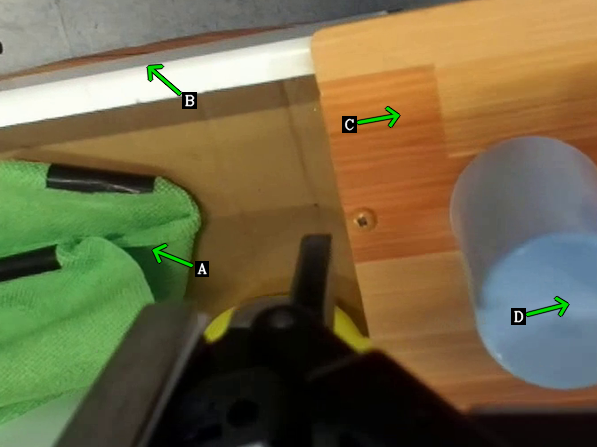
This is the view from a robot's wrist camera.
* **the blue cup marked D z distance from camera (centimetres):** 13
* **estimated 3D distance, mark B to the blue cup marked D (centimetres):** 16
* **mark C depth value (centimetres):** 20
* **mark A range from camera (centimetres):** 35
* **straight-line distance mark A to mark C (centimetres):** 19
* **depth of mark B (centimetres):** 23
